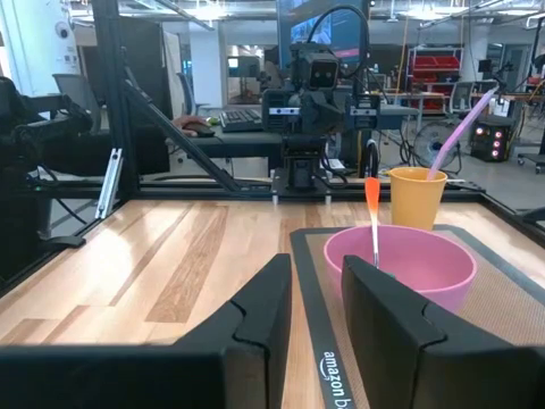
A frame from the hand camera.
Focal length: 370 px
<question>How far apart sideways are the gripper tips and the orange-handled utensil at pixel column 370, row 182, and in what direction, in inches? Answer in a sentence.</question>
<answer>Seen from the wrist camera, the orange-handled utensil at pixel column 370, row 182 is offset from the fingertips by 4.0 in to the right.</answer>
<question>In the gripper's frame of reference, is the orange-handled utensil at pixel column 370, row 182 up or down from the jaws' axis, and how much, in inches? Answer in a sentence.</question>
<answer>The gripper's vertical error to the orange-handled utensil at pixel column 370, row 182, expressed in its own frame, is 3.2 in down.</answer>
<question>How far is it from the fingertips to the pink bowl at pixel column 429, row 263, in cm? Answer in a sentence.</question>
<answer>The pink bowl at pixel column 429, row 263 is located 35.2 cm from the end effector's fingertips.</answer>
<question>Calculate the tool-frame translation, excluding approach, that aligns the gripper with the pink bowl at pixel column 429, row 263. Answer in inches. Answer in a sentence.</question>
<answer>To line the gripper up with the pink bowl at pixel column 429, row 263 in its own frame, it should move 6.2 in to the right and 6.0 in down.</answer>
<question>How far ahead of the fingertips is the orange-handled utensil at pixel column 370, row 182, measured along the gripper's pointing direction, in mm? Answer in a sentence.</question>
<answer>Moving straight along its axis, the tool tip reaches the level of the orange-handled utensil at pixel column 370, row 182 after 361 mm.</answer>
